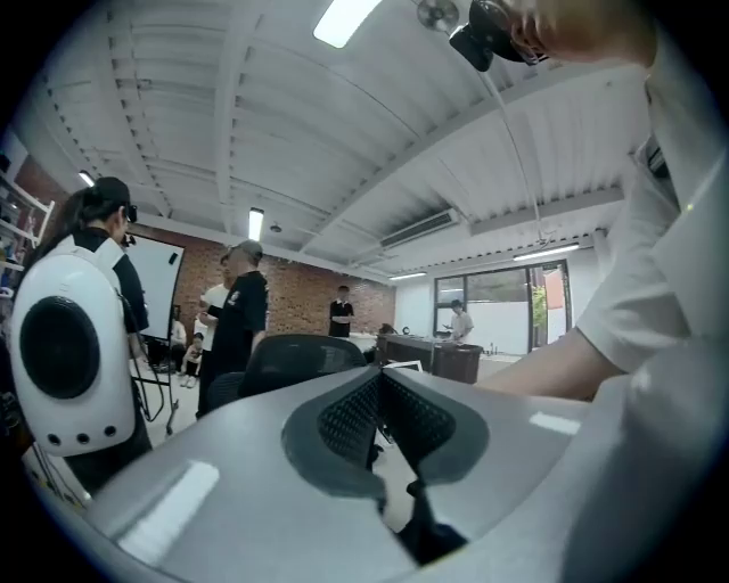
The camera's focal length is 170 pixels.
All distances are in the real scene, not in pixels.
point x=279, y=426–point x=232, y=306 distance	39 inches
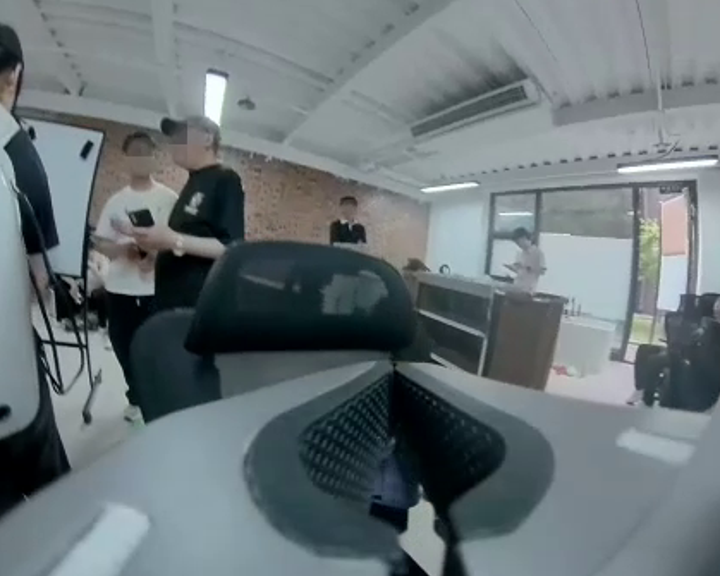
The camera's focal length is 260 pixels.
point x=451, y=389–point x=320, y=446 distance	2 inches
